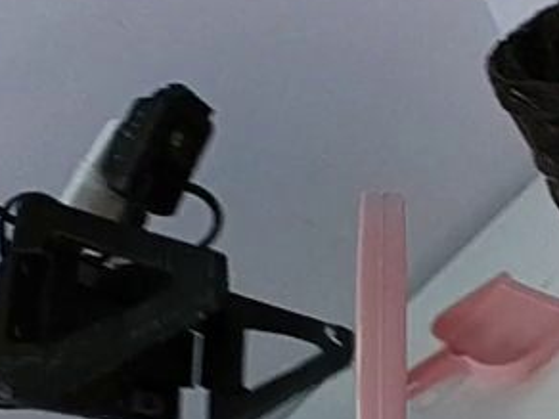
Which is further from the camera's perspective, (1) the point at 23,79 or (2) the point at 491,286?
(2) the point at 491,286

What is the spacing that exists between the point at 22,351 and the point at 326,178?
55.7cm

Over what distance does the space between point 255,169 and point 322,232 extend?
10.8 centimetres

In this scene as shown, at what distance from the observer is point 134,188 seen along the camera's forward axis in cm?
27.5

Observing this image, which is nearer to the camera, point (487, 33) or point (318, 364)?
point (318, 364)

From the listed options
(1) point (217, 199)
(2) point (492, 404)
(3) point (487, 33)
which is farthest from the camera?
(3) point (487, 33)

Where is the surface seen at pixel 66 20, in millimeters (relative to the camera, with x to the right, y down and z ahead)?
(-204, -182, 591)

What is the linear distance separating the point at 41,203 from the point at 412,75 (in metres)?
0.63

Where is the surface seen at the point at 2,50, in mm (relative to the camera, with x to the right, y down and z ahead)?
(-257, -151, 569)

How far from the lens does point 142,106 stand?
28.5 cm

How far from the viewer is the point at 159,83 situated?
25.16 inches

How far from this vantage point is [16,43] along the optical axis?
573 millimetres

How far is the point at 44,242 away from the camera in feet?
0.69

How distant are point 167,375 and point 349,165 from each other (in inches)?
19.32

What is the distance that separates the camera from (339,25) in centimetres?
72.1

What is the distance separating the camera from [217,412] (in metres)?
0.29

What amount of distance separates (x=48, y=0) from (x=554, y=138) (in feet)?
1.54

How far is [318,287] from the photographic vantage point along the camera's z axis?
2.426 ft

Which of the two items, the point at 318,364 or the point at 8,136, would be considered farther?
the point at 8,136

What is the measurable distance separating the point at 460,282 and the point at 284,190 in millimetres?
230

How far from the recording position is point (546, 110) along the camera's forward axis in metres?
0.32

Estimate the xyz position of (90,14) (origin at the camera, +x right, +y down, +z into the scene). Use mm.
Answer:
(-183, -189, 602)

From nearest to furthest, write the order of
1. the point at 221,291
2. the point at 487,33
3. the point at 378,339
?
1. the point at 378,339
2. the point at 221,291
3. the point at 487,33
